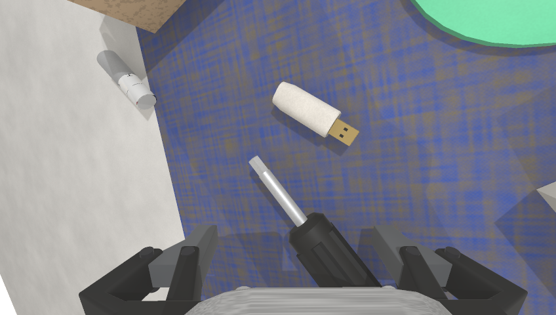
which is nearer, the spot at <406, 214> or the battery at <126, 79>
spot at <406, 214>
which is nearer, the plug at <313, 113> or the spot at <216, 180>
plug at <313, 113>
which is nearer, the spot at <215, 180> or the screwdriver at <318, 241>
screwdriver at <318, 241>
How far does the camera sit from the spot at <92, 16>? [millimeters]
173
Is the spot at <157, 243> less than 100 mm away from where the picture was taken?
nope
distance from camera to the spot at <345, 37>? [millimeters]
103
